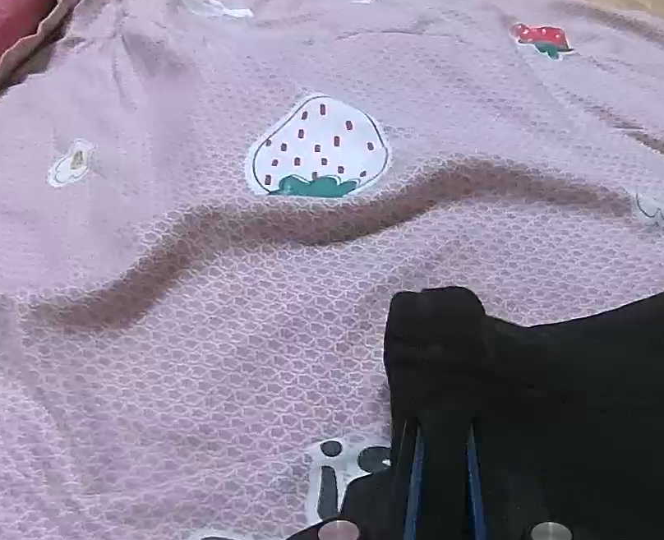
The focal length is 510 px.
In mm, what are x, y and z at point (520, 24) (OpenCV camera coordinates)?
(139, -201, 351)

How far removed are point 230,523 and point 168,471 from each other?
0.02 m

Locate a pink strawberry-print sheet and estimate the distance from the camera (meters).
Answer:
[154, 284], 0.159 meters

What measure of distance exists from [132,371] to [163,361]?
1.1 cm

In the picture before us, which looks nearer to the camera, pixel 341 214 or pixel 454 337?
pixel 454 337

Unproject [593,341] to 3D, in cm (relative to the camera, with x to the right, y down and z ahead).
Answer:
(8.7, 2.3, 15.1)

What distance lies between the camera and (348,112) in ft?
0.73

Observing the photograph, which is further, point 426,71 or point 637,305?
point 426,71

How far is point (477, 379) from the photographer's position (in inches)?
5.35

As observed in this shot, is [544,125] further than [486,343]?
Yes

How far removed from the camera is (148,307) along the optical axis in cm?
15.9

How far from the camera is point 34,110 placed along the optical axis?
0.958 feet

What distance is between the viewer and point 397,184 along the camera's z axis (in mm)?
183

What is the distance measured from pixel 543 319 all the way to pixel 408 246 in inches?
2.14

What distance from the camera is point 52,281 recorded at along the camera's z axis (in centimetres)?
14.8

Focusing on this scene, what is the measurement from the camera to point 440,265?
0.17 m

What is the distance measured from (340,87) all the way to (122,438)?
0.18 metres

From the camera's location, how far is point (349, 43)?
274 mm
